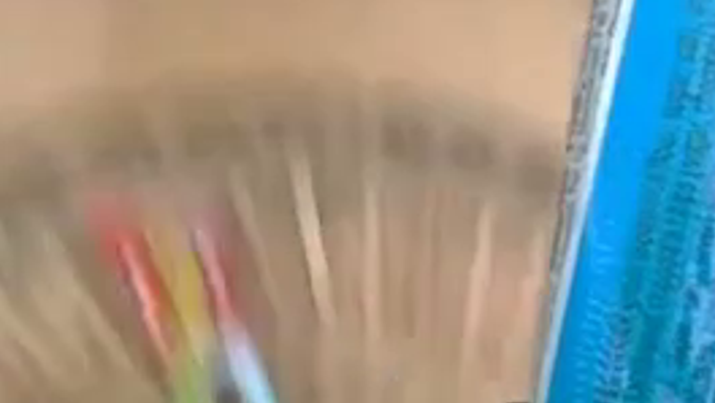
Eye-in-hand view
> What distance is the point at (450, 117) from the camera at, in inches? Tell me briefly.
Roughly 10.3 inches.
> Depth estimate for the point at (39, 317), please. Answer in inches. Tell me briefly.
Around 9.2 inches.
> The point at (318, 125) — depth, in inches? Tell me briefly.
Close to 10.1 inches.
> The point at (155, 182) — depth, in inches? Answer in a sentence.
It's roughly 9.7 inches from the lens.
